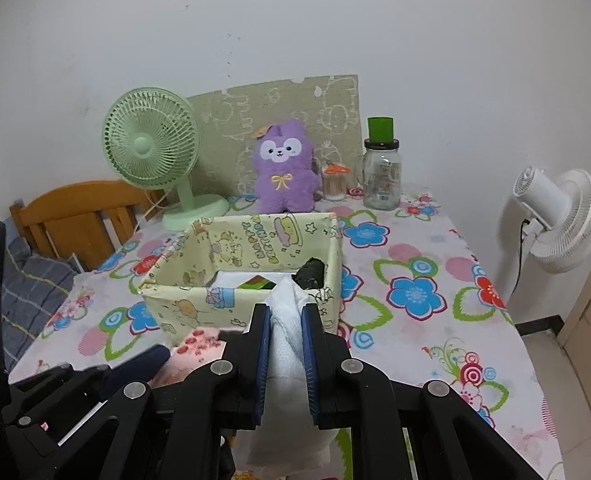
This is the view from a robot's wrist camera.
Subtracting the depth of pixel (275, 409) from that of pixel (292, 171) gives 47.7 centimetres.
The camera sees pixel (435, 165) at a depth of 64.1 centimetres.
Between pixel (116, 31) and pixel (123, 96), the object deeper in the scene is pixel (116, 31).
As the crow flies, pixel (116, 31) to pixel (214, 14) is 31.1 centimetres.
